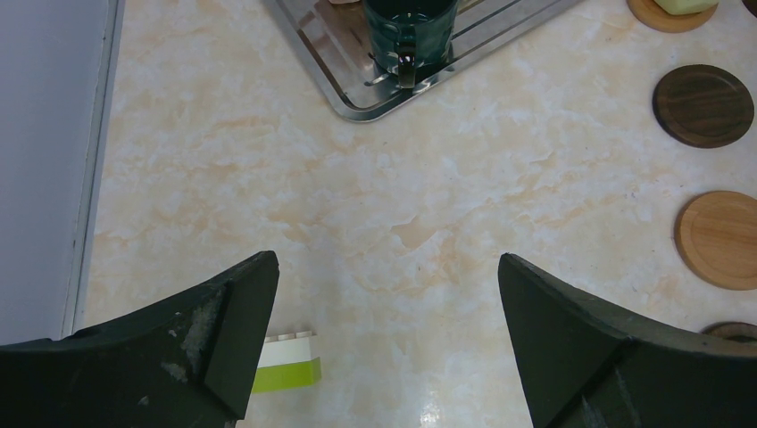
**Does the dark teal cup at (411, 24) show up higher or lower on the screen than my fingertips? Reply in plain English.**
The dark teal cup at (411, 24) is higher in the picture.

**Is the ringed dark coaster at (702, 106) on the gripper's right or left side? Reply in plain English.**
Relative to the end effector, the ringed dark coaster at (702, 106) falls on the right.

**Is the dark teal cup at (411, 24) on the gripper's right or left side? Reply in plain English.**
Relative to the end effector, the dark teal cup at (411, 24) falls on the right.

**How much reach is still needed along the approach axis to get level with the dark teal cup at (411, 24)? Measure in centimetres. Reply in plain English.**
Counting only the direction the gripper points, the dark teal cup at (411, 24) is ahead of the jaw tips by 25.2 centimetres.

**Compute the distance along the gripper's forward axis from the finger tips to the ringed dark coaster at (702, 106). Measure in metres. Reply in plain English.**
The gripper's remaining advance to be level with the ringed dark coaster at (702, 106) is 0.241 metres.

